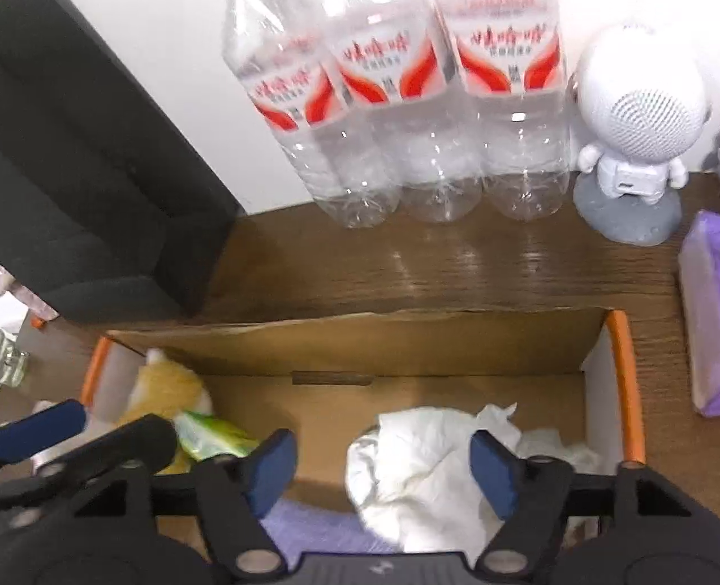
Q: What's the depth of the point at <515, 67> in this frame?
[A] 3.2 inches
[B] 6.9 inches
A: B
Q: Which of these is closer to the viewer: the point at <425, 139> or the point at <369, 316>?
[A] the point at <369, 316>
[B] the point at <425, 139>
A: A
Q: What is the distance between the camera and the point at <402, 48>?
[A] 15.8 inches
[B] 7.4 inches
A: B
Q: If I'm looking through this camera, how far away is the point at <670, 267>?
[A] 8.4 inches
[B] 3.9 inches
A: A
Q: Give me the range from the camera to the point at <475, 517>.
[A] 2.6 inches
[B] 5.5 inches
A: B
